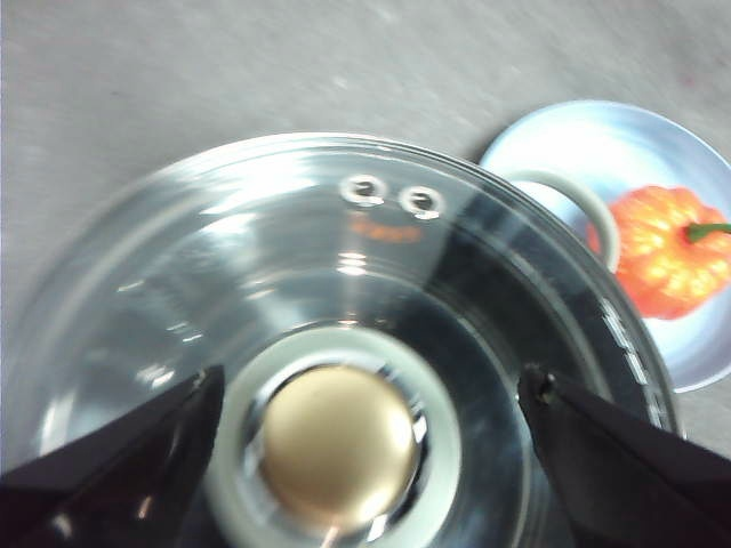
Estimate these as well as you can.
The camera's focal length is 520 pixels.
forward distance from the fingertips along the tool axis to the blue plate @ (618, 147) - 0.273 m.
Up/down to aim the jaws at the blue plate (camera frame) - Up.
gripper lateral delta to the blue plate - 0.178 m right.
